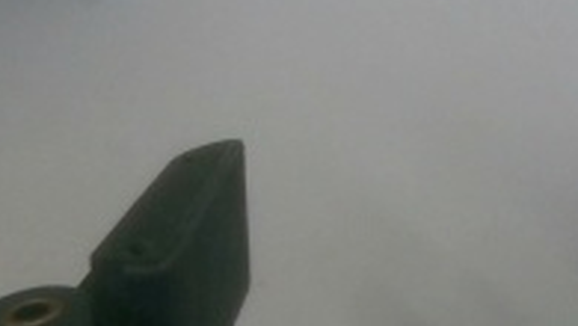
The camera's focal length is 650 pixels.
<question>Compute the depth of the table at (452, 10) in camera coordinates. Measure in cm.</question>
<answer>22.7 cm.</answer>
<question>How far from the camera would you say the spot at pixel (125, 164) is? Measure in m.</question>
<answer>0.202 m.</answer>
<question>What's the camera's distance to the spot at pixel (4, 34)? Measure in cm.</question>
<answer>25.8 cm.</answer>
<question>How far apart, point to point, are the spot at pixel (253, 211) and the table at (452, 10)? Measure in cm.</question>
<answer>10.7 cm.</answer>
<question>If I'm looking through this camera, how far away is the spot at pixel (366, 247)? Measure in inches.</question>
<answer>6.6 in.</answer>
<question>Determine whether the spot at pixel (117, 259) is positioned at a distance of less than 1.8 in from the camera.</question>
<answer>No.</answer>
